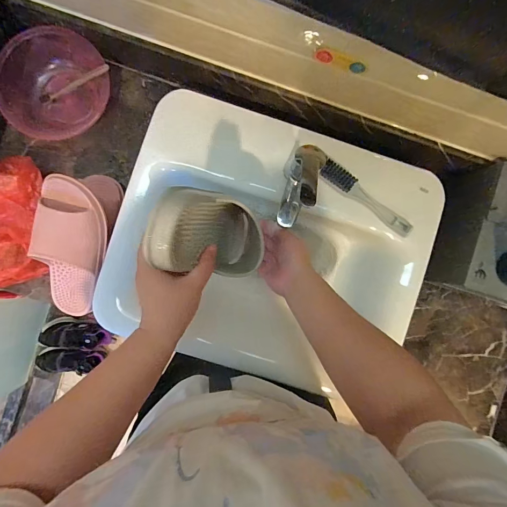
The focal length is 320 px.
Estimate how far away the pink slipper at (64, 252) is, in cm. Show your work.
Edge pixels: (84, 185), (55, 306)
True span parallel to the image plane ≈ 21.0 cm
Apparent span = √((84 − 55)² + (306 − 185)²) = 124 px
Distance = focal length × true span / apparent span = 320 × 21.0 / 124 = 54.2 cm
